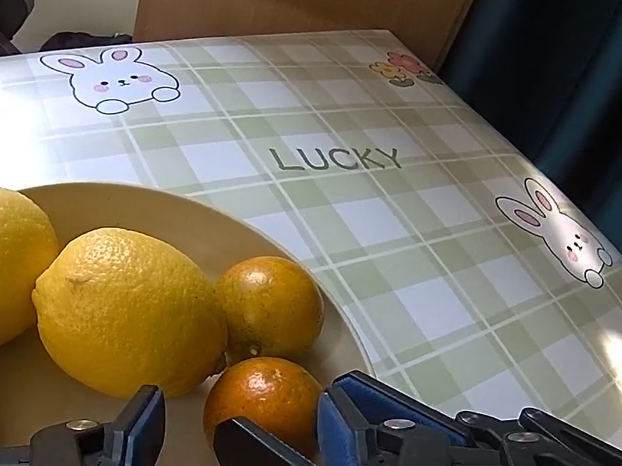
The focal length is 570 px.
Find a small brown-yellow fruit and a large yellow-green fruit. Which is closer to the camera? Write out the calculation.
Small brown-yellow fruit: pixel (269, 298), depth ≈ 19.6 cm
Large yellow-green fruit: pixel (128, 315), depth ≈ 16.6 cm
Comparison: 16.6 < 19.6
Closer: large yellow-green fruit
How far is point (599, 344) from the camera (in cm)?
28.5
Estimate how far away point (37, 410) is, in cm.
19.0
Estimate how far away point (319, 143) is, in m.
0.34
